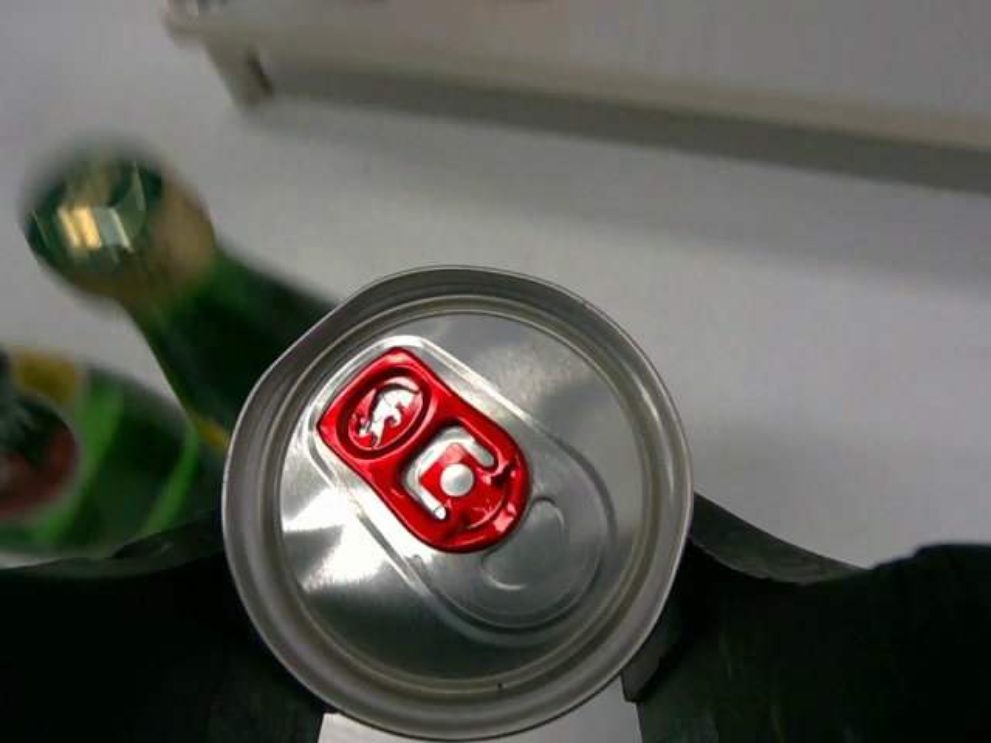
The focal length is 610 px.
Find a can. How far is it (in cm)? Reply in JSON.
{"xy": [459, 479], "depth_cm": 8.2}
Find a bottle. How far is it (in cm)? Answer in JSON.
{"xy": [118, 228], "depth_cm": 10.3}
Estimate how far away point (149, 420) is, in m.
0.206
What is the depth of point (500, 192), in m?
0.328
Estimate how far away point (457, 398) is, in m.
0.084
